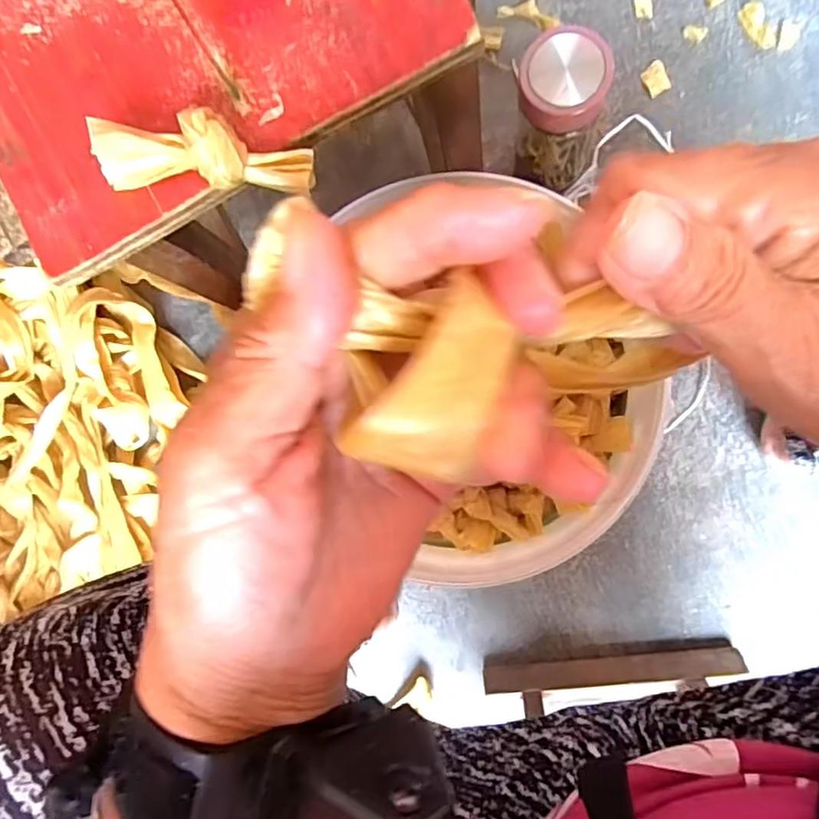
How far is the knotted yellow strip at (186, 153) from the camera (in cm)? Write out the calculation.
Opposite edges: (91, 148), (312, 151)
True size ≈ 7.1 cm
Size in the image = √((312 − 91)² + (151 − 148)²) = 221 px
Focal length ≈ 610 px
Distance from the camera = focal length × true size ÷ size in the image = 610 × 7.1 ÷ 221 = 19.6 cm
